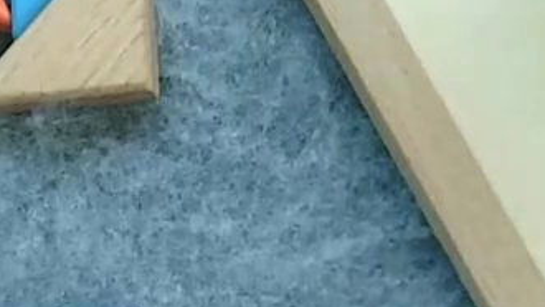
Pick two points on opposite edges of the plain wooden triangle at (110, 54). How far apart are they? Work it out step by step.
Real span ≈ 2.4 cm
Endpoints: (51, 2), (157, 95)
Span in the image = √((157 - 51)² + (95 - 2)²) = 141 px
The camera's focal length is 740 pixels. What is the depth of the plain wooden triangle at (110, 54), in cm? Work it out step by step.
Distance from the camera = focal length · real span / span in the image = 740 · 2.4 / 141 = 12.6 cm
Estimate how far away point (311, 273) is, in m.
0.130
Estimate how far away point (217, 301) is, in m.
0.132
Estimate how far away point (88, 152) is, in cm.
13.6
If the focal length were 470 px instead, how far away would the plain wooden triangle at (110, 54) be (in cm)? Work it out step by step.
Distance from the camera = focal length · real span / span in the image = 470 · 2.4 / 141 = 8.0 cm
